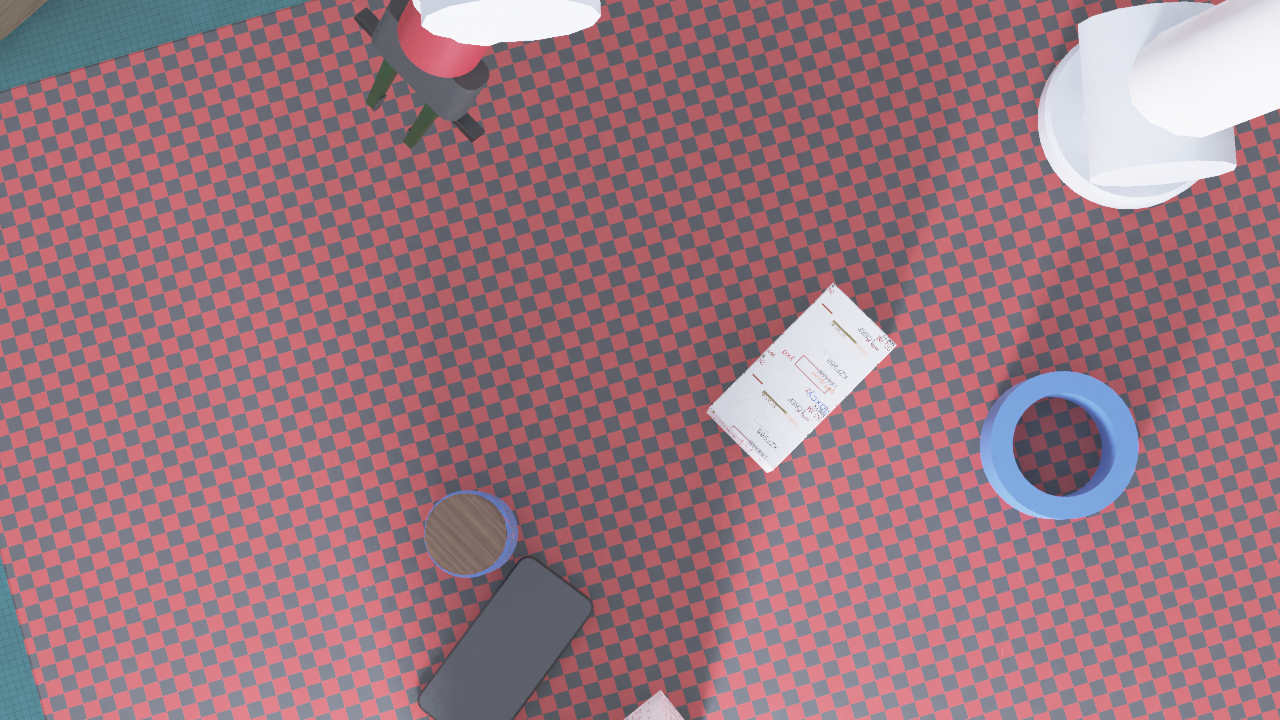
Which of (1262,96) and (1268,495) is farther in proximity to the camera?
(1268,495)

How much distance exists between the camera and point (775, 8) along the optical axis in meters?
1.56

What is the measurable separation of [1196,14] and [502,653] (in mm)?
679

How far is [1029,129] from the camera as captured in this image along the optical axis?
1.55 m

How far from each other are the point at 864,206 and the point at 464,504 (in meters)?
0.39

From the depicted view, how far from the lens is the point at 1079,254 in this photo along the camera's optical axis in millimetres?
1544

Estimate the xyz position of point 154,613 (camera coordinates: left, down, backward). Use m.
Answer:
(0.364, 0.190, -1.525)

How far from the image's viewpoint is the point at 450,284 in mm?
1543

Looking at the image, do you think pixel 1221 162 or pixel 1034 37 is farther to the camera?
pixel 1034 37

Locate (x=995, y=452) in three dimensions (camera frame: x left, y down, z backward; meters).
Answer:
(-0.260, 0.068, -1.484)

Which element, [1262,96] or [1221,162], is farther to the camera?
[1221,162]

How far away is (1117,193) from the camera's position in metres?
1.51

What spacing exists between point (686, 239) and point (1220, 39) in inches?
17.00

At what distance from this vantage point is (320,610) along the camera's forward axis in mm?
1525

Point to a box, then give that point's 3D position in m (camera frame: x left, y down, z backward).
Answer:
(801,378), at (-0.116, 0.013, -1.462)

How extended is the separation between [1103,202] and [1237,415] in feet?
0.62

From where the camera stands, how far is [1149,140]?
4.623 ft

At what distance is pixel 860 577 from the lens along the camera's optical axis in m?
1.52
